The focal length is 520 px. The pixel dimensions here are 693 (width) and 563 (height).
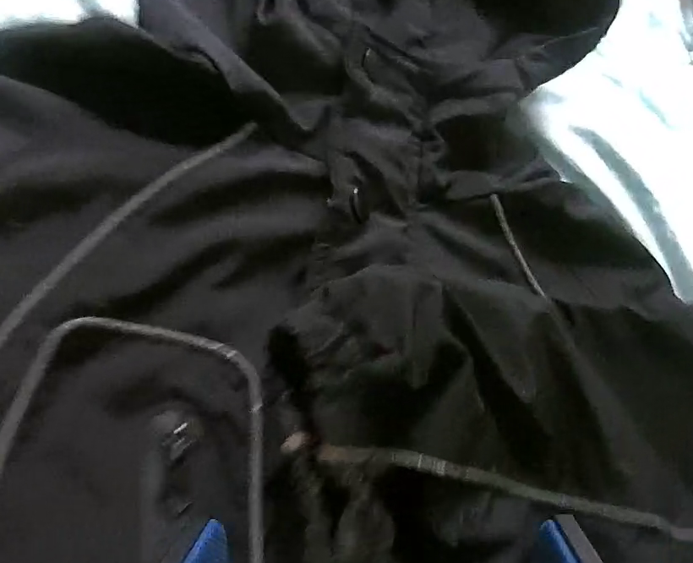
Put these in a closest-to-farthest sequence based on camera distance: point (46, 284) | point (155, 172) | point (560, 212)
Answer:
point (46, 284)
point (155, 172)
point (560, 212)

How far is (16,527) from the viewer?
0.352ft

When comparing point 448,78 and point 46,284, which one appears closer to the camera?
point 46,284

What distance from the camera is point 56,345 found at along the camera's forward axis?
135 mm

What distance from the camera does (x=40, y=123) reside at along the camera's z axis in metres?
0.161

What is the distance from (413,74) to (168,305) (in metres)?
0.166

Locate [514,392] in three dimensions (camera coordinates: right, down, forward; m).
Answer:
(0.059, 0.038, 0.172)

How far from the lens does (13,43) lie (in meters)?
0.162

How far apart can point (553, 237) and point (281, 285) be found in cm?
15.5

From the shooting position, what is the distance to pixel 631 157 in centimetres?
33.4

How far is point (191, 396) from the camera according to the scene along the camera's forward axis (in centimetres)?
15.3

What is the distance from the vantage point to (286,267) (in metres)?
0.190

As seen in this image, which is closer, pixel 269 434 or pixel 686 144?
pixel 269 434

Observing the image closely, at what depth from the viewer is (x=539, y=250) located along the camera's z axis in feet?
0.846

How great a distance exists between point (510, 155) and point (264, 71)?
0.134 m

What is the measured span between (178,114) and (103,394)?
0.111 meters

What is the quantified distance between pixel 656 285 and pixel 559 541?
0.795 ft

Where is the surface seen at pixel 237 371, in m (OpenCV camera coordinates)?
(-0.035, 0.028, 0.164)

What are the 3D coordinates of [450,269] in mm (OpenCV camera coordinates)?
(44, -6, 222)

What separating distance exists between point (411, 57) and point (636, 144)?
0.210 metres

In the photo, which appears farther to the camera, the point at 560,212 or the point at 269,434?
the point at 560,212

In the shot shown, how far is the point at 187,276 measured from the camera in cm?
16.9

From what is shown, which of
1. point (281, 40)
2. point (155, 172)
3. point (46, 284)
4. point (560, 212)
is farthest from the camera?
point (560, 212)
